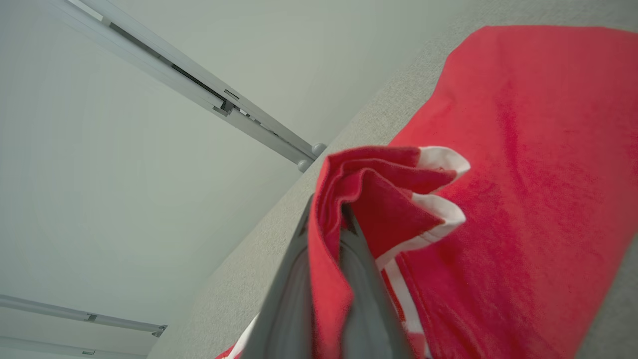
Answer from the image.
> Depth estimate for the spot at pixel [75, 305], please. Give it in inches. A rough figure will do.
Roughly 33 in.
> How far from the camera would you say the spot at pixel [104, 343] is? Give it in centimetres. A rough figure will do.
Approximately 82 cm.
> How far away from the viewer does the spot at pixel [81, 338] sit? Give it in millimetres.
Roughly 784 mm.
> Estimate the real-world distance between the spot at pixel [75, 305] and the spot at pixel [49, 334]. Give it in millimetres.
Close to 110 mm.
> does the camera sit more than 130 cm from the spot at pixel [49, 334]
No
